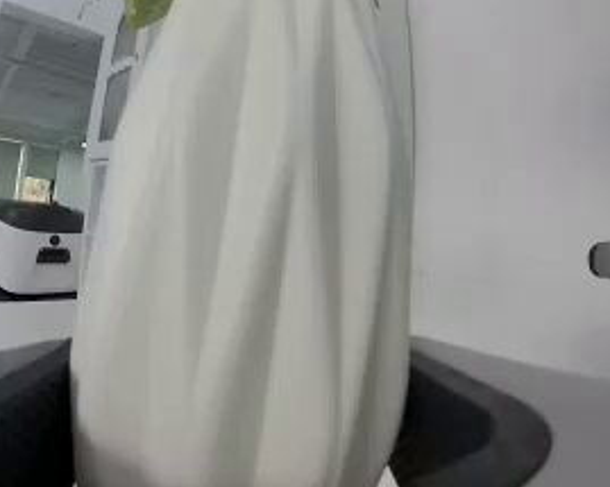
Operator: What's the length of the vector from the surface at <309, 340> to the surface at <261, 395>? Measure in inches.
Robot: 0.6 inches
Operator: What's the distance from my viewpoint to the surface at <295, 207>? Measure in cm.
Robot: 7.4 centimeters
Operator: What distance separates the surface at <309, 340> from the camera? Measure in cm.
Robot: 7.4 centimeters
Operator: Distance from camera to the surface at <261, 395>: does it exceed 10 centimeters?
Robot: no
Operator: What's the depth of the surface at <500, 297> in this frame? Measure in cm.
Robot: 49.8 centimeters
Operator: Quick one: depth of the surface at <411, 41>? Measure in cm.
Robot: 50.9 centimeters
